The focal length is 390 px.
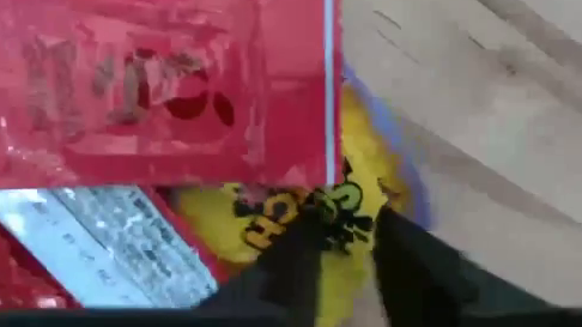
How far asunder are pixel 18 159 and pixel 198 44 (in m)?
0.046

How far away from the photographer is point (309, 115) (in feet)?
0.273

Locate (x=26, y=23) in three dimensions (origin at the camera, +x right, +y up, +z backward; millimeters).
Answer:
(-54, 29, -83)

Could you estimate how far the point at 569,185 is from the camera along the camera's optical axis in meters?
0.119

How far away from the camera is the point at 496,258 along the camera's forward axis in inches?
4.93

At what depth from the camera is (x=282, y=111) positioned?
3.28 inches

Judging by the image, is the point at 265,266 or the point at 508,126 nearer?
the point at 265,266

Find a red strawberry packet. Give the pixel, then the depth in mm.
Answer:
(137, 80), 83 mm

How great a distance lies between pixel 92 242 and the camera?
96 millimetres

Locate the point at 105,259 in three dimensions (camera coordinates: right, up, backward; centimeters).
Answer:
(-4.5, -2.3, -9.7)

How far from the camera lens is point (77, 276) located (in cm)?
9.8

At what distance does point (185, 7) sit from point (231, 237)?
0.180ft

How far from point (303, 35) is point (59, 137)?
56 mm

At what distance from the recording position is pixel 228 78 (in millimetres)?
83

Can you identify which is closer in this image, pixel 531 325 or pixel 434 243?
pixel 531 325

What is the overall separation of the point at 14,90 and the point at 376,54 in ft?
0.288

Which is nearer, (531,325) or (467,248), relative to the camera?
(531,325)

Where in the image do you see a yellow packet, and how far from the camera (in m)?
(290, 213), 0.100 m

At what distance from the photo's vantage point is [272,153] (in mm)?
84
